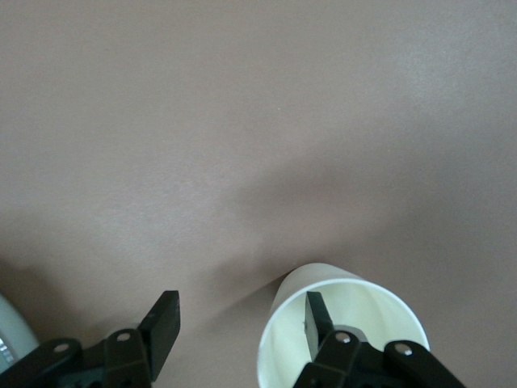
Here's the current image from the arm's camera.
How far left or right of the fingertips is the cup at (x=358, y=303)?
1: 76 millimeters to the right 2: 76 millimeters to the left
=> 1
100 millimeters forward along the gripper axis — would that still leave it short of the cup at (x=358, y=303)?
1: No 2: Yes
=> 1
